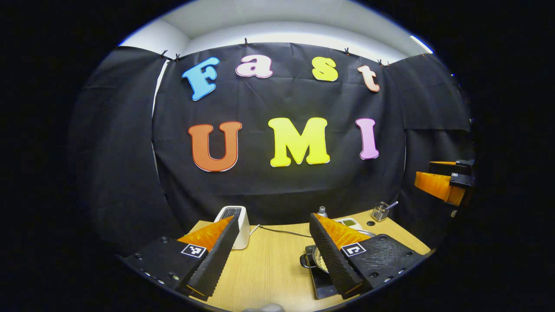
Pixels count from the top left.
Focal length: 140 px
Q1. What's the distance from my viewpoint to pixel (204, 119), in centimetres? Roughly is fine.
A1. I'd say 66 centimetres.

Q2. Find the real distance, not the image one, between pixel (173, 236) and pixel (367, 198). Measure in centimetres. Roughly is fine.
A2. That's roughly 133 centimetres.

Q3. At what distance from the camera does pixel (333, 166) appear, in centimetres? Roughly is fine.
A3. About 73 centimetres from the camera.

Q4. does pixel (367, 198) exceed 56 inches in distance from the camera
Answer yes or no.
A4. no

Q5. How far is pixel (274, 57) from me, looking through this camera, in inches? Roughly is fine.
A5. It's about 27 inches away.

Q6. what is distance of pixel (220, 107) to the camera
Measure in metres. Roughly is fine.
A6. Around 0.67 metres.

